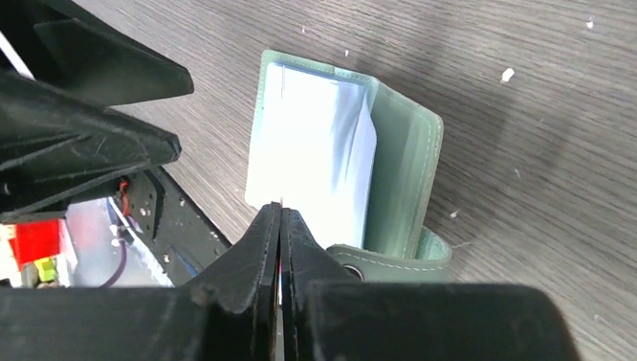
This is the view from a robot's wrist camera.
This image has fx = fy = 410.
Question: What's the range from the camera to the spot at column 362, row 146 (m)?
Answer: 0.203 m.

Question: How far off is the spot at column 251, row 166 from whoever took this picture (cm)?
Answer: 27.7 cm.

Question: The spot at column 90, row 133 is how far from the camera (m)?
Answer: 0.153 m.

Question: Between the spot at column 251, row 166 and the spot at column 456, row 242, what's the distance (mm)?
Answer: 143 mm.

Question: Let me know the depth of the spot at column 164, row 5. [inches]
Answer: 13.2 in.

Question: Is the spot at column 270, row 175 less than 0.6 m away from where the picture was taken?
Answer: Yep.

